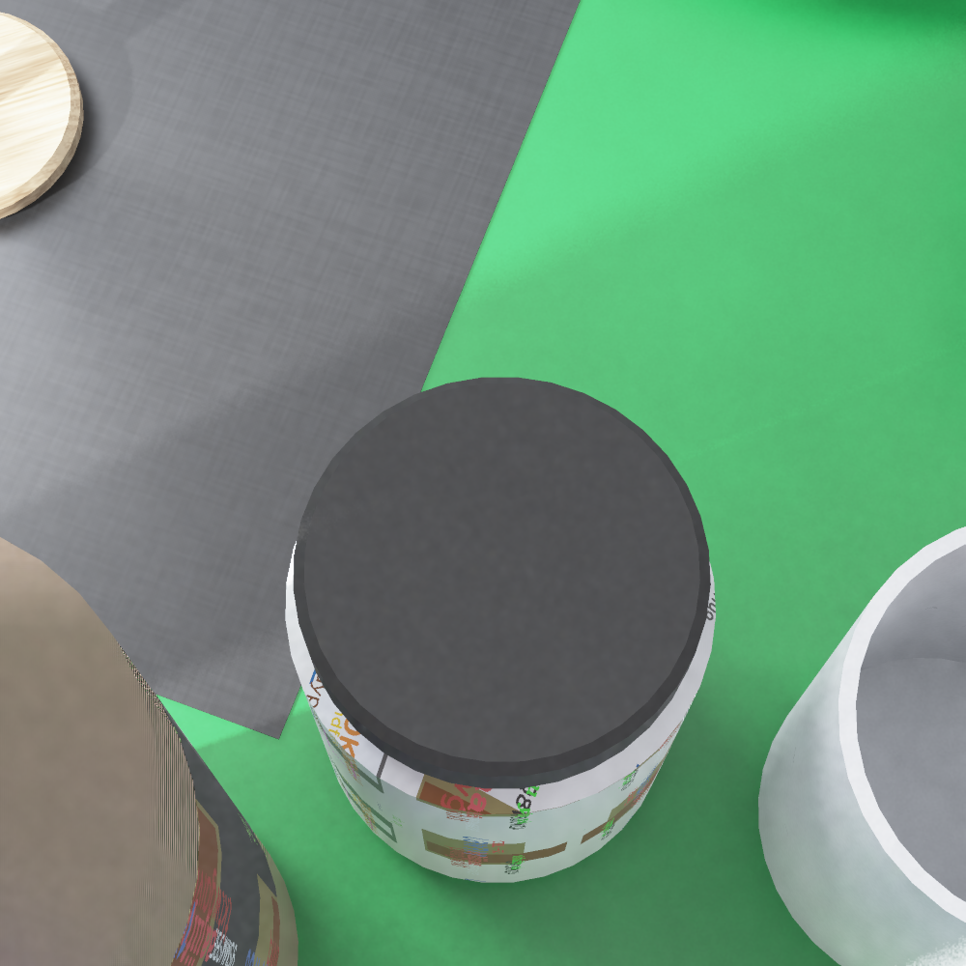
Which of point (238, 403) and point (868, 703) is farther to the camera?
point (238, 403)

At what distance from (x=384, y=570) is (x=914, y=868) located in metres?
0.10

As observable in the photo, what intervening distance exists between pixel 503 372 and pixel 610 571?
14.2cm

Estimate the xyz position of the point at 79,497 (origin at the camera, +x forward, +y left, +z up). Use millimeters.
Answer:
(431, 94, -3)

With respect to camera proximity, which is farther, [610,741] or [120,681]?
[610,741]

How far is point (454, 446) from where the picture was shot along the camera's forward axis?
0.32 m

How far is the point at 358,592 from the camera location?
1.003ft

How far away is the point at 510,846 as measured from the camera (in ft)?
1.14

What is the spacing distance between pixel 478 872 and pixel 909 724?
0.10 m

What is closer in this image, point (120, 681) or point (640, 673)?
point (120, 681)

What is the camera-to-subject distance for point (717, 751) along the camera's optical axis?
0.41 meters

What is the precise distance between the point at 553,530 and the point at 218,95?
20.6 centimetres

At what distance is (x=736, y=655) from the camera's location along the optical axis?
0.42 m

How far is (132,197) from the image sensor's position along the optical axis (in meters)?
0.46

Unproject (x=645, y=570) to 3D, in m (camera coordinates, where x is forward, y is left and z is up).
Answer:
(0.307, -0.027, -0.015)

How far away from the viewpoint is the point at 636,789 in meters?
0.35

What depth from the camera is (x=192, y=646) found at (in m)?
0.42
